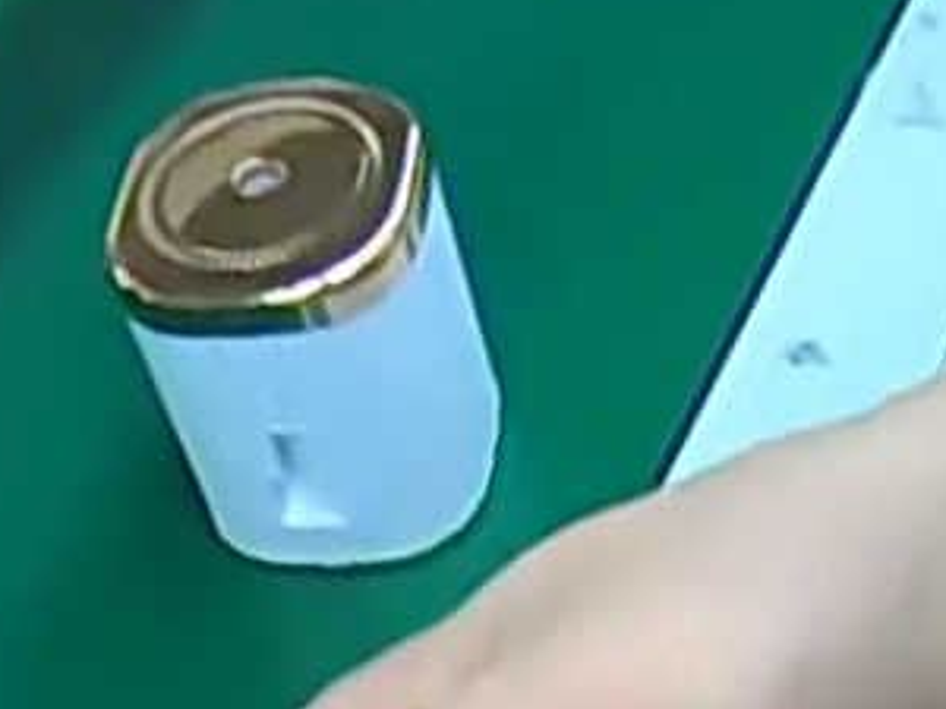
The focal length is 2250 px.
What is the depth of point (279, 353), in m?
0.380
